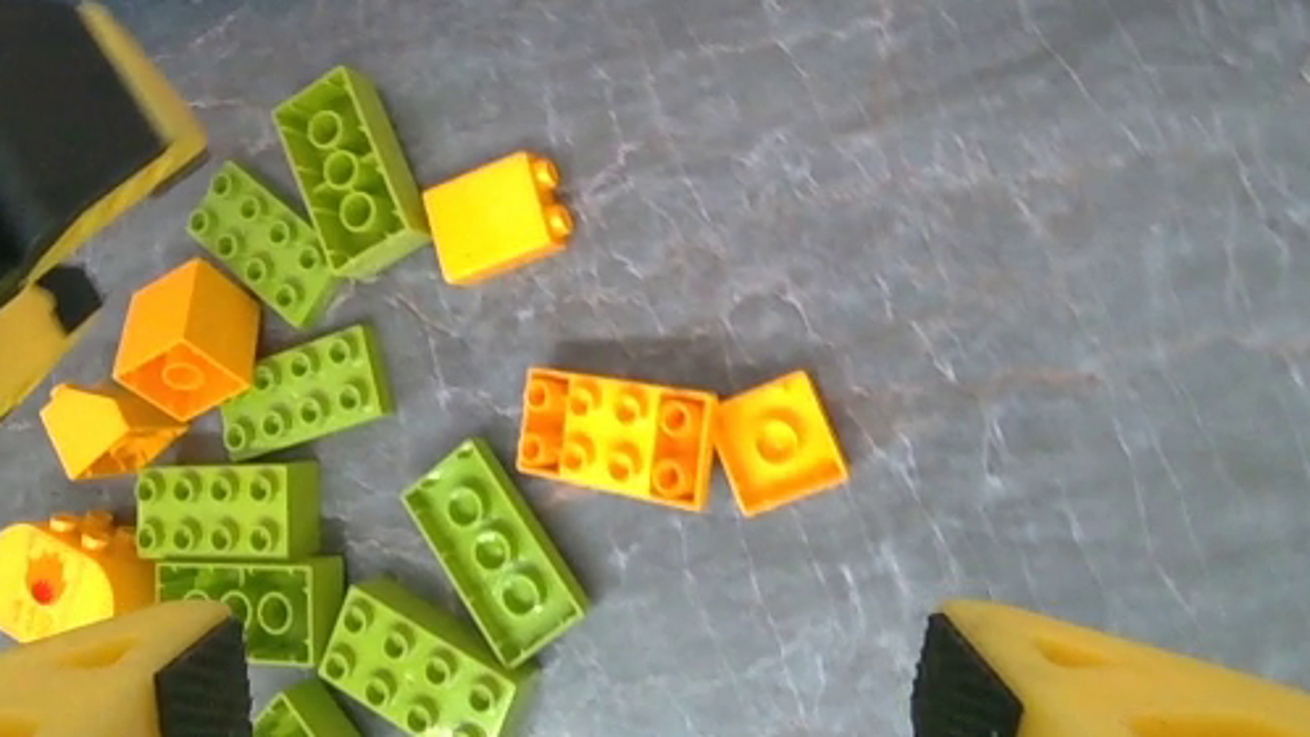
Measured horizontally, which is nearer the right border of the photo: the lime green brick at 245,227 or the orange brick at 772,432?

the orange brick

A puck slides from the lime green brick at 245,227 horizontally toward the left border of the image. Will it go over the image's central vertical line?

no

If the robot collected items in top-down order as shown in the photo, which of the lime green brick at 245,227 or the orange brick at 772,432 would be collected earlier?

the lime green brick

